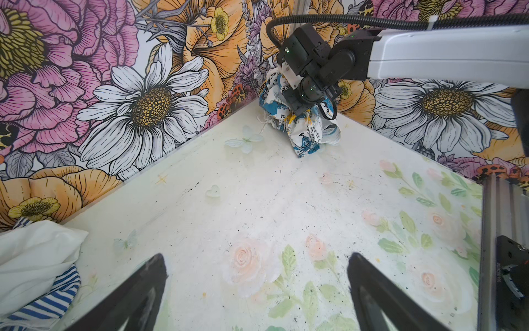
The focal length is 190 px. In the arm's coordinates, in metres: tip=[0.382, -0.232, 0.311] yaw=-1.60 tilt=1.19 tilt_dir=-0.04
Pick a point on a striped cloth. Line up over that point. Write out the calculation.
Striped cloth: at (41, 314)
Where the gripper would land: (250, 316)
Offset right in the image: about -0.315 m
Offset up in the image: about 0.002 m
Image right, in the arm's axes = (cos(yaw), sin(yaw)) = (cos(-1.60), sin(-1.60)) = (-0.029, -1.000)
Image up, in the arm's axes = (-sin(yaw), cos(yaw)) = (1.000, -0.029)
Move = offset right * image right + offset up * image up = -0.315 * (-0.029, -1.000) + 0.002 * (1.000, -0.029) = (0.011, 0.315) m
New position = tip + move = (0.382, -0.232) + (0.011, 0.315) = (0.393, 0.083) m
Length of the move = sqrt(0.011^2 + 0.315^2) = 0.315 m
Already lined up (within 0.02 m)? 0.315 >= 0.02, so no
